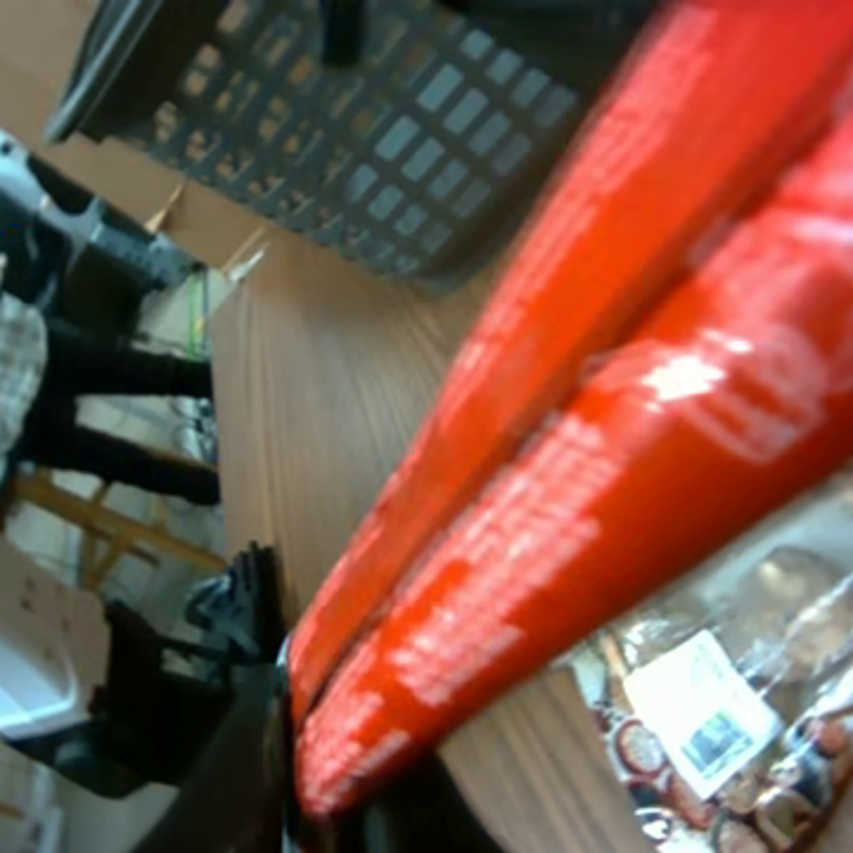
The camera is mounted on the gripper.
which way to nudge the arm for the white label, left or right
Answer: Right.
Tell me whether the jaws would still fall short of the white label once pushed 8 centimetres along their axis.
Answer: Yes.
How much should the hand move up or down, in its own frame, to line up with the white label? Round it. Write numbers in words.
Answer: Fourteen centimetres down.
